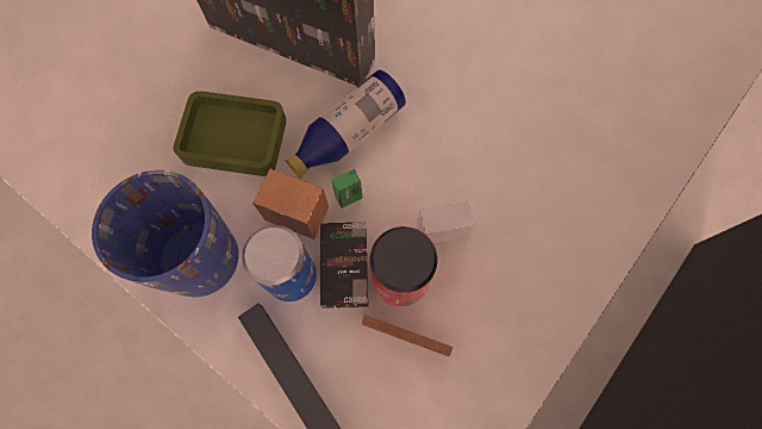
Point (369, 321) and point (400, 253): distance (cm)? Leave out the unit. 11
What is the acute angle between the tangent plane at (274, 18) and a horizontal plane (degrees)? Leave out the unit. 90
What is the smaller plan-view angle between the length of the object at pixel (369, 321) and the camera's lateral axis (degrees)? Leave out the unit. 20
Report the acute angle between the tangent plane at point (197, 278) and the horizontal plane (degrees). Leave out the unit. 87
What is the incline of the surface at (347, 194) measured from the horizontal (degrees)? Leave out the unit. 90
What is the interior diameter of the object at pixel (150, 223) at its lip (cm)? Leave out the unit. 11
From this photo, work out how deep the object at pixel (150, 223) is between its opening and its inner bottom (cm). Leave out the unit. 14
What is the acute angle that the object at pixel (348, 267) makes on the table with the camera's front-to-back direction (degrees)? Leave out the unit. 1
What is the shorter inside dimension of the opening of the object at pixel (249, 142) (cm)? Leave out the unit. 8
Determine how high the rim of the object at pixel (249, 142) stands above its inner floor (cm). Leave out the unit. 2
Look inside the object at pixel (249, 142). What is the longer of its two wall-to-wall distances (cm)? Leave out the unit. 12
